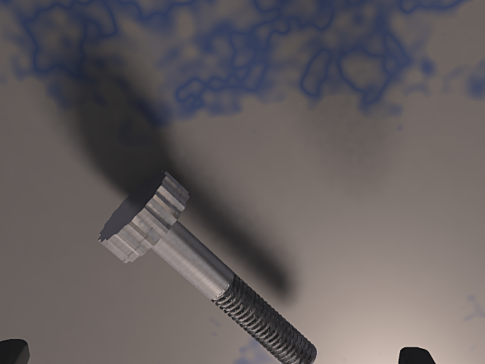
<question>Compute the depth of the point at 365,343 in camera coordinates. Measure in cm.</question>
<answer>I'd say 14.1cm.</answer>
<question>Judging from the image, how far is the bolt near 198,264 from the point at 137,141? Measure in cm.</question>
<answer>The distance is about 2.8cm.</answer>
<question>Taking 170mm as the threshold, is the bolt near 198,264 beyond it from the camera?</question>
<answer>No.</answer>
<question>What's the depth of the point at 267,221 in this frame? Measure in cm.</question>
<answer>It's about 12.6cm away.</answer>
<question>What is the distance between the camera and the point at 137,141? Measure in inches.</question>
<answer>Roughly 4.7in.</answer>
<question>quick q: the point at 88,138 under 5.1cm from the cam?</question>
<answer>No.</answer>
